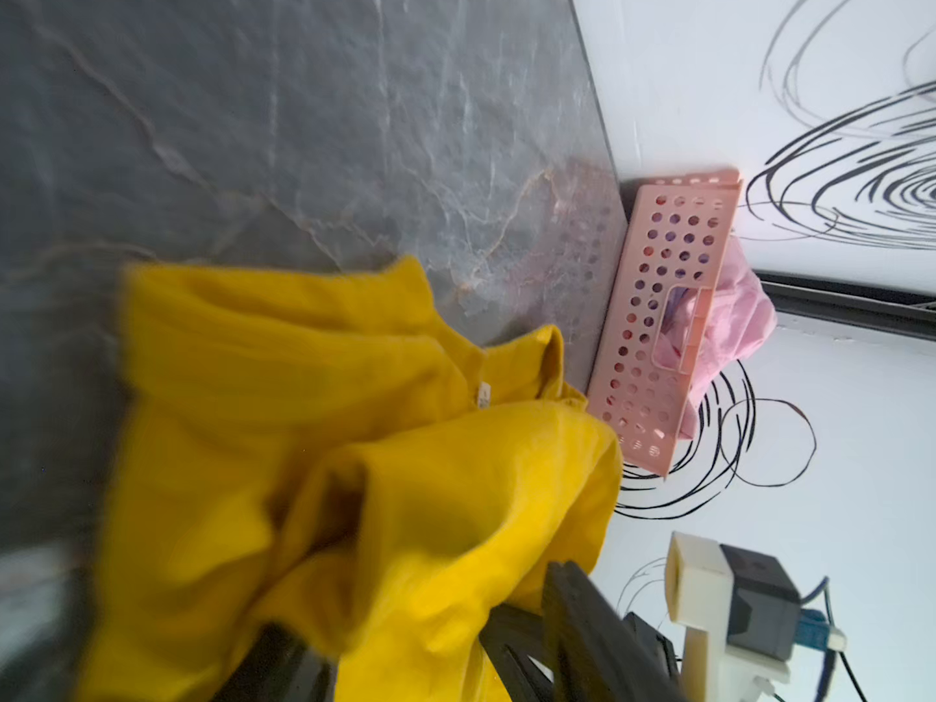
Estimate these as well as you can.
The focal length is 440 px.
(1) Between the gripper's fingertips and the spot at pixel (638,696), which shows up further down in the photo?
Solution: the spot at pixel (638,696)
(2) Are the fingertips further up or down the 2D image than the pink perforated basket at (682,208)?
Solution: down
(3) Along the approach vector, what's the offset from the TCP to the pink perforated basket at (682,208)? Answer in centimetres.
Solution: 32
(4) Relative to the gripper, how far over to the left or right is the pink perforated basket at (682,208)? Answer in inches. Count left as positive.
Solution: -8
